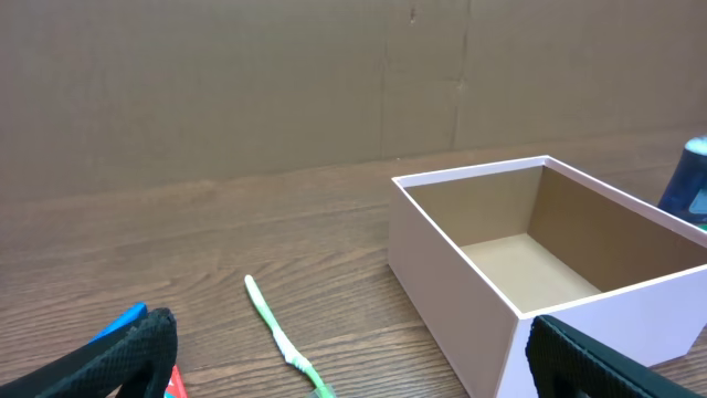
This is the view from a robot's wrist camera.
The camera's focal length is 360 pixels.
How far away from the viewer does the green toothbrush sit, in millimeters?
294 millimetres
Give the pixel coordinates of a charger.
This photo doesn't show any charger.
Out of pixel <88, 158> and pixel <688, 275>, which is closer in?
pixel <688, 275>
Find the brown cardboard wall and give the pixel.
<330, 90>
